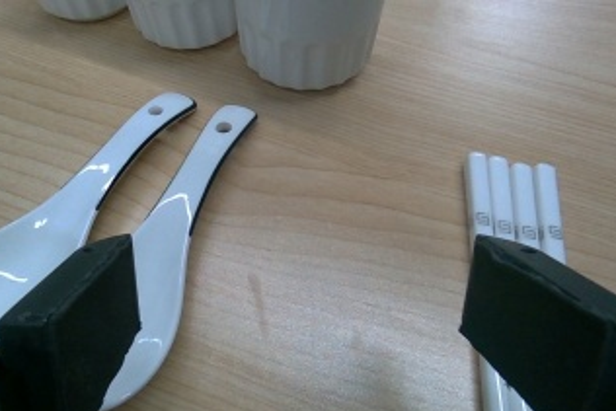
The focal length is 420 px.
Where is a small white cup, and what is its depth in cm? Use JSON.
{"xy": [307, 37], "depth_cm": 16.3}
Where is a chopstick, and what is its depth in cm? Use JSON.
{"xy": [519, 209], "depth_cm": 15.3}
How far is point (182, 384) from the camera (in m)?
0.14
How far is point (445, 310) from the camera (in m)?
0.14
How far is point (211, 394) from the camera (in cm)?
13.5
